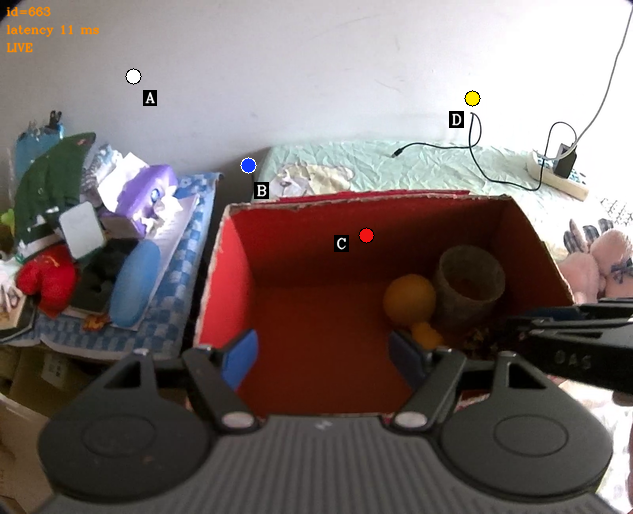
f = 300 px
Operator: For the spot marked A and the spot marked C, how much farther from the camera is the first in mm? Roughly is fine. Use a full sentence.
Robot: The spot marked A is more remote from the camera than the spot marked C by 158 mm.
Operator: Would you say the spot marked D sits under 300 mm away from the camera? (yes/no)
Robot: No
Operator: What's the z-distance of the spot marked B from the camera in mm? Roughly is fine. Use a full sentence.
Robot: The camera sees the spot marked B at a depth of 657 mm.
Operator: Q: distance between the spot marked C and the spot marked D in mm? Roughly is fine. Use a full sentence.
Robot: Taking depth into account, the spot marked C and the spot marked D are 495 mm apart.
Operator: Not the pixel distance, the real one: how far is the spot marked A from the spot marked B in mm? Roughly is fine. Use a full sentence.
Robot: The 3D distance between the spot marked A and the spot marked B comes to 369 mm.
